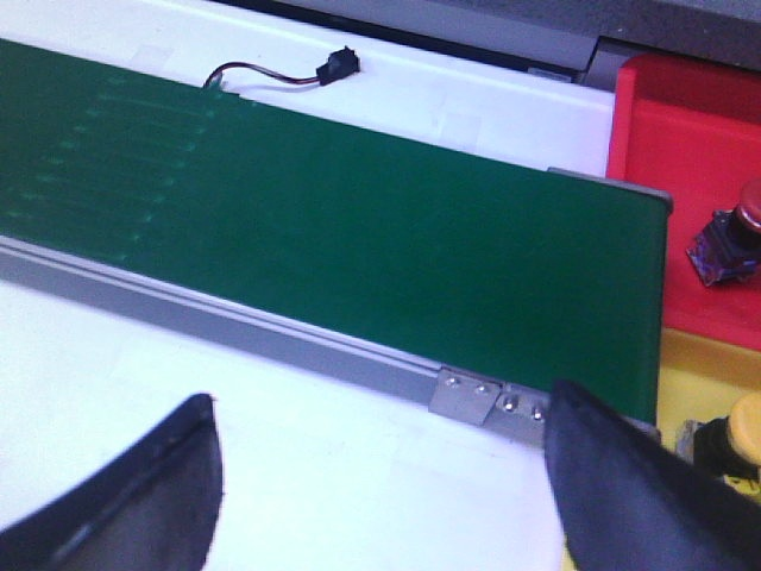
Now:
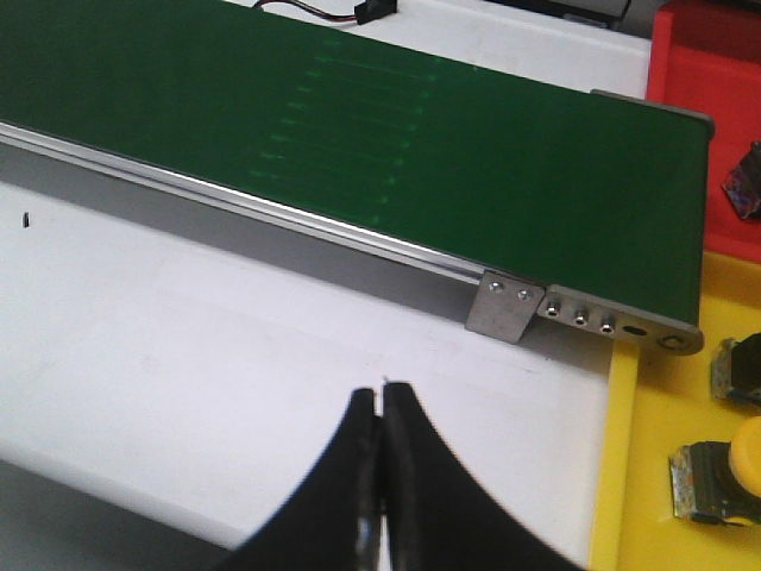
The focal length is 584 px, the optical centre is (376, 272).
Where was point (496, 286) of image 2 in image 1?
[453, 381]
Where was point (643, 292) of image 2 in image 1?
[600, 387]
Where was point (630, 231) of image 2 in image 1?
[587, 320]
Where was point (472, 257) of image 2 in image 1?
[428, 354]
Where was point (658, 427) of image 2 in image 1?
hidden
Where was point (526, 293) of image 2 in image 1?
[483, 389]
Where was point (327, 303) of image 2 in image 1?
[289, 388]
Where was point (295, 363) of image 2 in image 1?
[256, 455]
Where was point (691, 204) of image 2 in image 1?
[648, 288]
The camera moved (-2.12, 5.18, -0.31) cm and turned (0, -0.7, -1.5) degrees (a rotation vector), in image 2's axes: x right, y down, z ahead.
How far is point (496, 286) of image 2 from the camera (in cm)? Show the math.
Same point in image 1: (453, 381)
Lens distortion: small
With the camera's turn undone = (453, 381) rotated by (0, 0.7, 1.5) degrees = (457, 383)
Parallax in y = 383 - 286 = 97 px
Pixels from centre = 383 - 272 = 111 px
Depth = (focal length × move down - pixels from centre × move ahead) / parallax = (584 × 5.18 - 111 × (-0.31)) / 97 = (3025.12 - (-34.41)) / 97 = 3059.53 / 97 = 31.5 cm
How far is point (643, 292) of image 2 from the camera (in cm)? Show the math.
Same point in image 1: (600, 387)
Lens distortion: small
With the camera's turn undone = (600, 387) rotated by (0, 0.7, 1.5) degrees = (605, 393)
Parallax in y = 393 - 292 = 101 px
Pixels from centre = 393 - 272 = 121 px
Depth = (focal length × move down - pixels from centre × move ahead) / parallax = (584 × 5.18 - 121 × (-0.31)) / 101 = (3025.12 - (-37.51)) / 101 = 3062.63 / 101 = 30.3 cm
